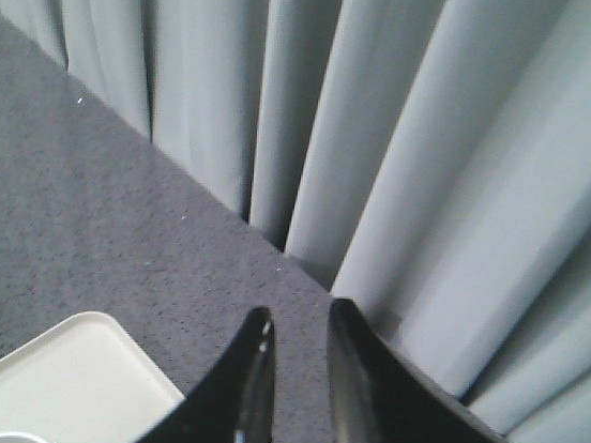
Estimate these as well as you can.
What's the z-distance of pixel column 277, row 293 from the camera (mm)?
620 millimeters
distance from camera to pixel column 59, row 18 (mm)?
821 millimeters
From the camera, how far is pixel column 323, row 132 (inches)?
20.8 inches
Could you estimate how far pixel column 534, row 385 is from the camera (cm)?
48.9 centimeters
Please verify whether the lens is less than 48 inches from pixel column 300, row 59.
Yes
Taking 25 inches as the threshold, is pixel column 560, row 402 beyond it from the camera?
No
